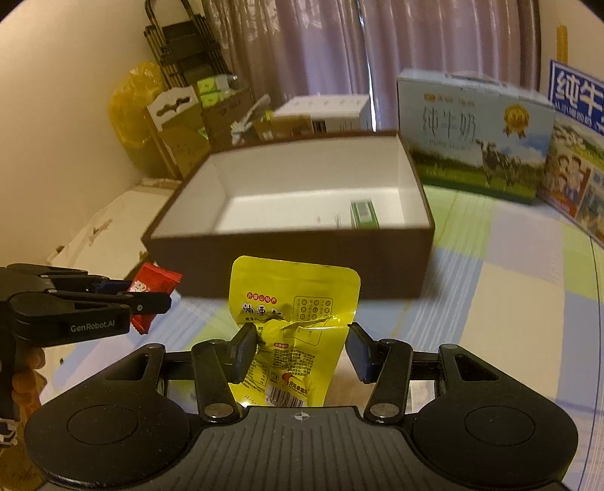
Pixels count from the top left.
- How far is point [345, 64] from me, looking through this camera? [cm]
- 121.7 cm
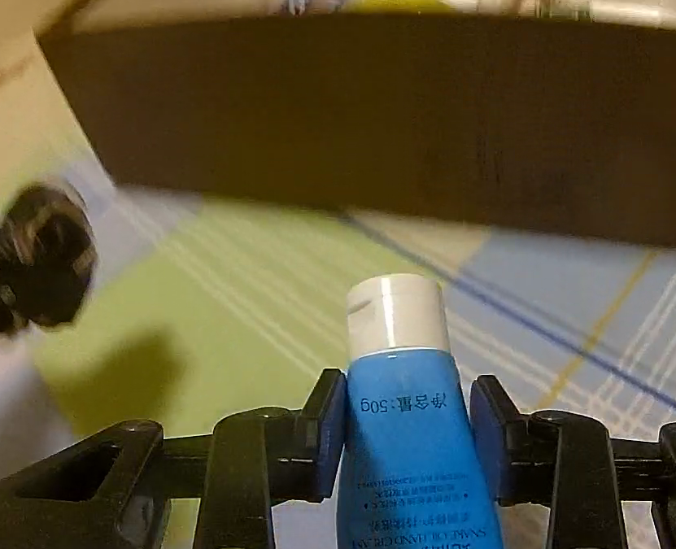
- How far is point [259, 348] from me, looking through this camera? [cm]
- 27.6 cm
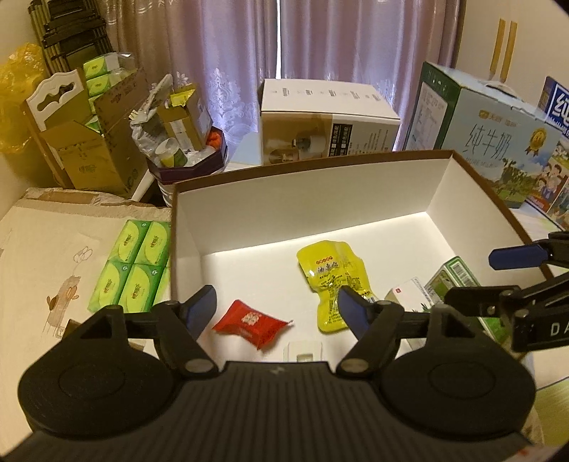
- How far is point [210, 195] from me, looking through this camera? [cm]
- 25.0 cm
